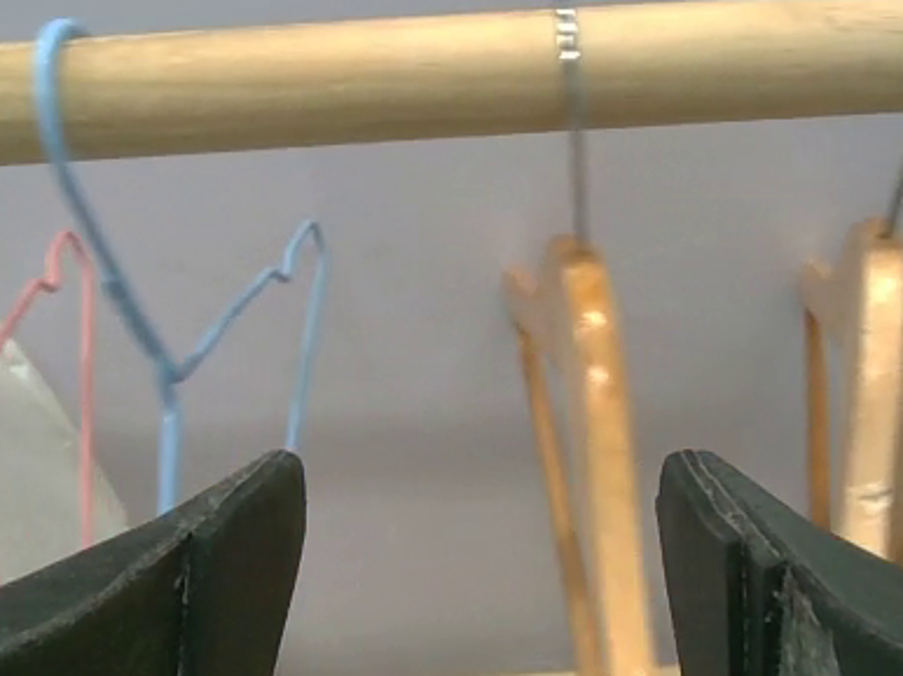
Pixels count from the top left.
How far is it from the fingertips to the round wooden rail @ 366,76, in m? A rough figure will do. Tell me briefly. Roughly 0.10 m.
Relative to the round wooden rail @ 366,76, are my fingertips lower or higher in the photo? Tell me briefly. The fingertips are lower in the photo.
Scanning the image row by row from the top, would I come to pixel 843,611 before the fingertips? No.
